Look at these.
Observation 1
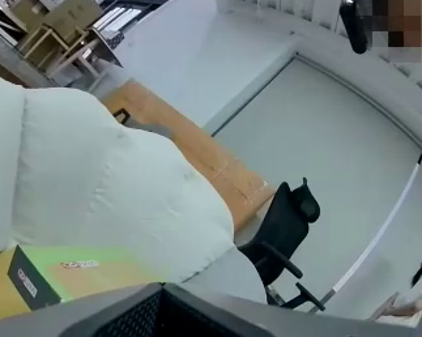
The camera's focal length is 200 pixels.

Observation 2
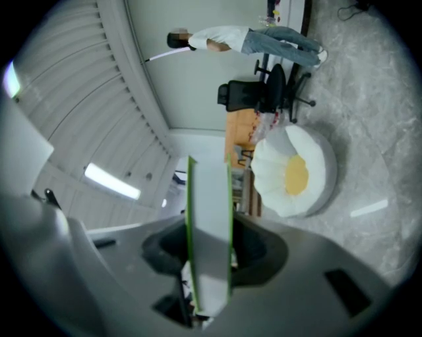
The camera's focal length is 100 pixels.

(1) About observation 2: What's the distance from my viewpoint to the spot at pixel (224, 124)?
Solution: 209.6 centimeters
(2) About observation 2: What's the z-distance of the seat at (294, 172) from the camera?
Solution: 77.3 centimeters
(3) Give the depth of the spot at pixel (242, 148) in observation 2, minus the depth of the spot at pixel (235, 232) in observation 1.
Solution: 58.0 centimeters
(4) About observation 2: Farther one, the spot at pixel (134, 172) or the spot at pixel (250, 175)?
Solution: The spot at pixel (250, 175)
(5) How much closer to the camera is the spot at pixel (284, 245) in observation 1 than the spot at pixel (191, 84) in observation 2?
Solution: 25.7 centimeters
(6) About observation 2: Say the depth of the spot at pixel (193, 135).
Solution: 234.7 centimeters
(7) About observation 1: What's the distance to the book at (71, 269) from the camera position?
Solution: 11.4 centimeters
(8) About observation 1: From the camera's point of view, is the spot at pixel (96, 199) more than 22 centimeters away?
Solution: Yes
